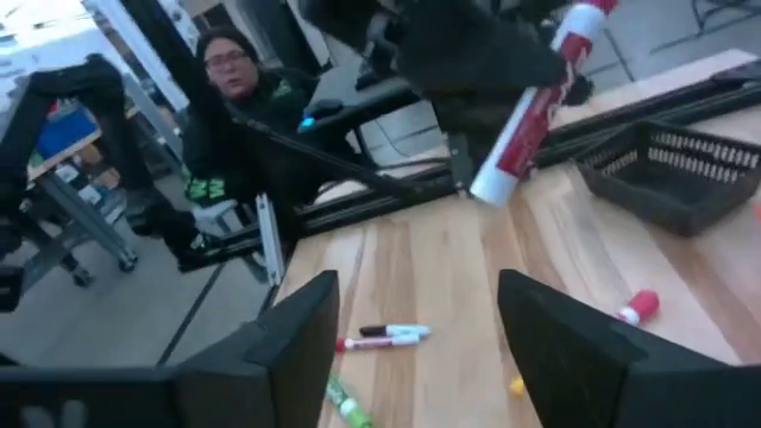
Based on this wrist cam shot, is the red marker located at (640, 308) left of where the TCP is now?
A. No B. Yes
A. No
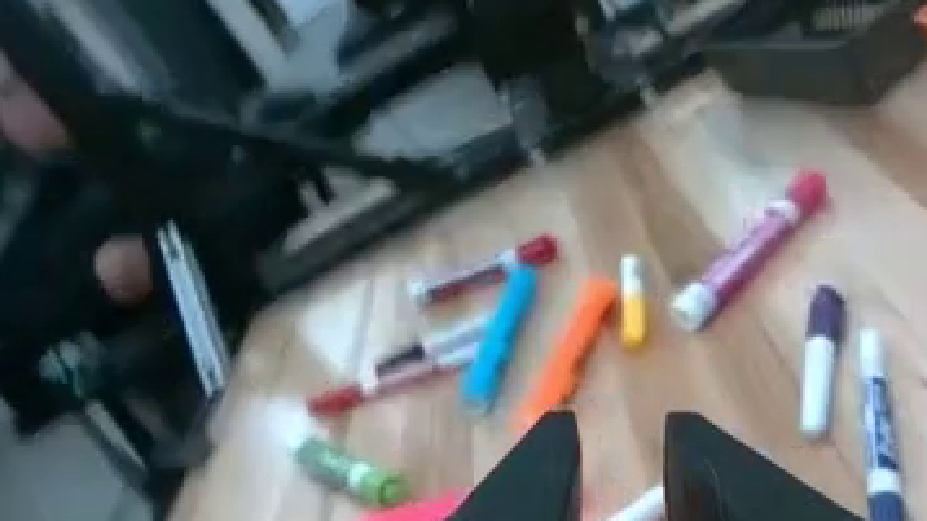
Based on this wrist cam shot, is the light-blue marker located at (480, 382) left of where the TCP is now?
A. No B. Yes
B. Yes
